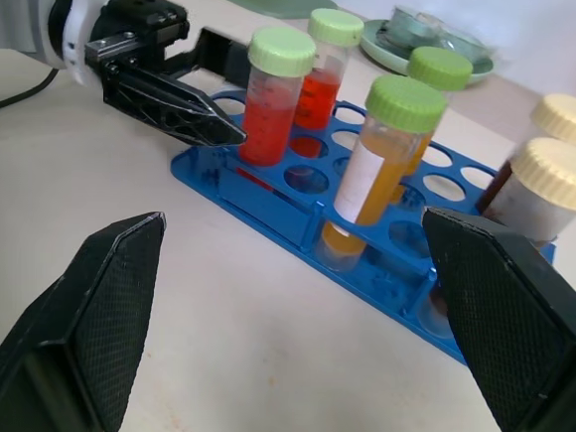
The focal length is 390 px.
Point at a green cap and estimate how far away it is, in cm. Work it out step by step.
Pixel: (399, 100)
Endpoints: (370, 88), (439, 120)
Span in pixels = √((439 − 370)² + (120 − 88)²) = 76 px
Real span ≈ 3.4 cm
Depth = focal length × real span / span in pixels = 390 × 3.4 / 76 = 17.4 cm
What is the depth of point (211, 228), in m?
0.26
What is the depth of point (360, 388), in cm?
19.4
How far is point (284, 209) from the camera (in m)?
0.24
